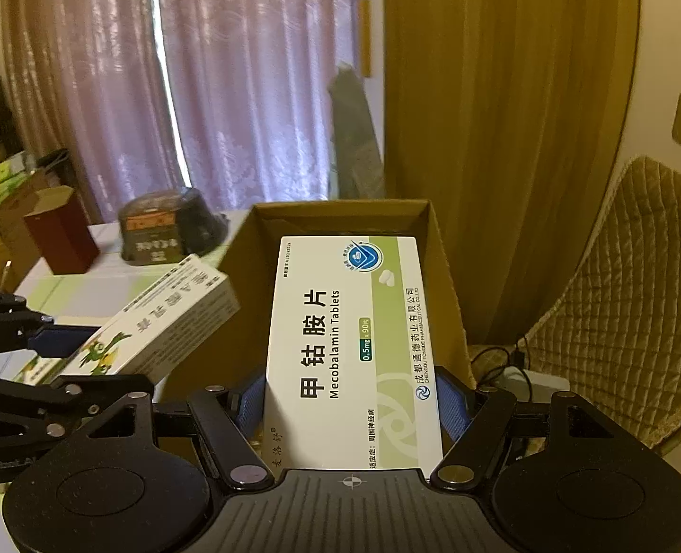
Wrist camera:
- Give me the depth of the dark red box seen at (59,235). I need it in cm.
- 48.1cm.
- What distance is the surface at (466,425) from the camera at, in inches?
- 3.6in.
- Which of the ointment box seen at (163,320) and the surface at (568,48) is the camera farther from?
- The surface at (568,48).
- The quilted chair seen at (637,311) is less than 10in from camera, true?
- No.
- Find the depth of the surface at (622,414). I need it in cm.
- 42.7cm.
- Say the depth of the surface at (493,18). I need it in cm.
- 41.4cm.
